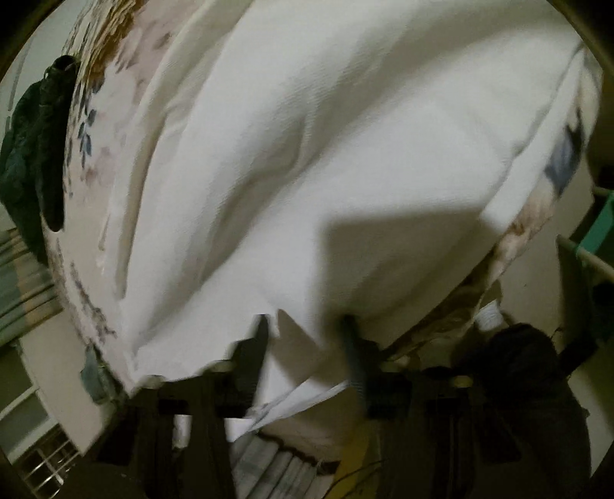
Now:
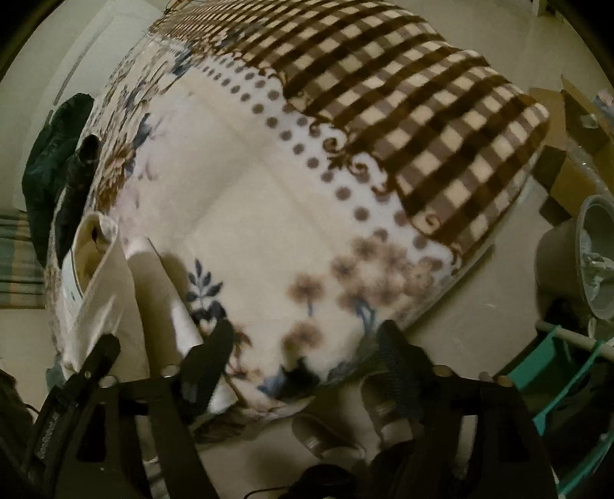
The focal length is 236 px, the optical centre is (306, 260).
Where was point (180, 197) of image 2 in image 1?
out of view
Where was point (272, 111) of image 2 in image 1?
out of view
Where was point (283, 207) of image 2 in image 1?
out of view
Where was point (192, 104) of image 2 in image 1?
out of view
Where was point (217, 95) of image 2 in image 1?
out of view
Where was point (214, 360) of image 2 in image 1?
on the gripper
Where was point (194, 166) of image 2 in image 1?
out of view
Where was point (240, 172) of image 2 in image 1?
out of view
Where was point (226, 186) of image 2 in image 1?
out of view
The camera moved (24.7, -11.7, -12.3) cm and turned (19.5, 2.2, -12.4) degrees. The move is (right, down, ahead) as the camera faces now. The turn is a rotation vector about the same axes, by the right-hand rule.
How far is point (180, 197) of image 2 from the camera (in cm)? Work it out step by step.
In image 1: out of view, so can't triangulate
Depth: about 20.7 cm
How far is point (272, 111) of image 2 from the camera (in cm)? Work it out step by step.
In image 1: out of view, so can't triangulate
Depth: about 18.3 cm
